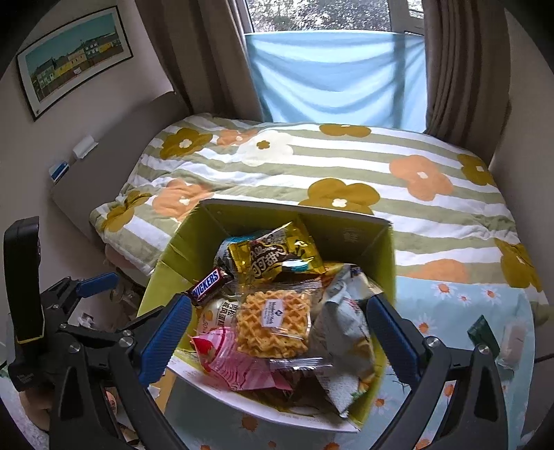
Compare the depth of the spot at (241, 65) and the spot at (125, 217). Which is farther? Tell me briefly. My answer is the spot at (241, 65).
which is deeper the spot at (242, 144) or the spot at (198, 296)
Tell me briefly. It would be the spot at (242, 144).
How far from the camera would you say the spot at (345, 311) is in centimetres? Tell me briefly. 16.5 cm from the camera.
The spot at (198, 296) and the spot at (345, 311): distance in centimetres? Tell me briefly. roughly 20.4 cm
Give the depth of the spot at (291, 249) relative to the camera. (Unit: centimetres) Tell me briefly. That's 27.6 cm.
